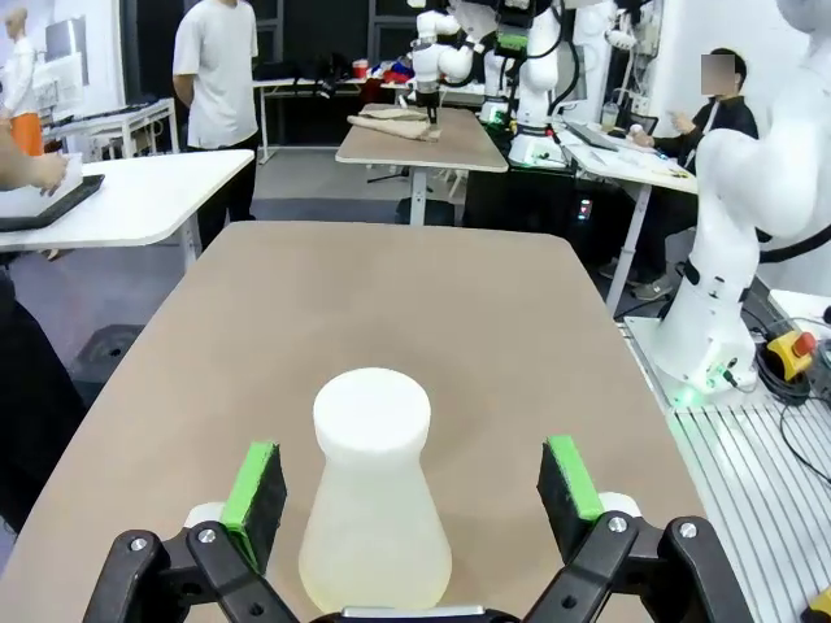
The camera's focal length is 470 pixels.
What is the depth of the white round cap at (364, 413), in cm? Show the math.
True size ≈ 4.9 cm
Edges: (314, 416), (430, 410)
Apparent size = √((430 - 314)² + (416 - 410)²) = 116 px
Distance = focal length × true size / apparent size = 470 × 4.9 / 116 = 19.9 cm
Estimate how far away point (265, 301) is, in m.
0.576
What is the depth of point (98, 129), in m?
2.809
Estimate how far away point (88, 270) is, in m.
2.459
